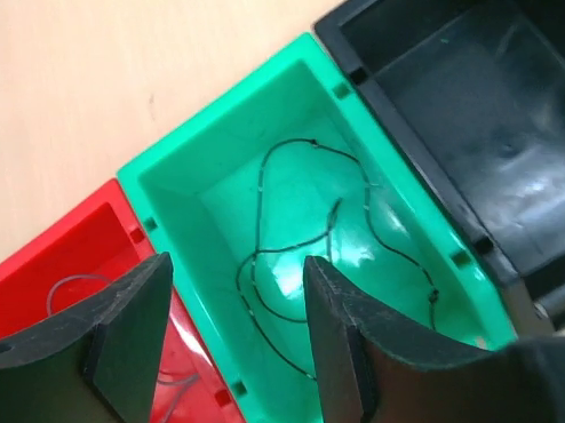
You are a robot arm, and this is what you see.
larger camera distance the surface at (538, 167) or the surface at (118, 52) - The surface at (118, 52).
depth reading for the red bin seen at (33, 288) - 0.261 m.
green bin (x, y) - (228, 105)
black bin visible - Yes.
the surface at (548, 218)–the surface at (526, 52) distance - 0.094 m.
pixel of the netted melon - Not in view.
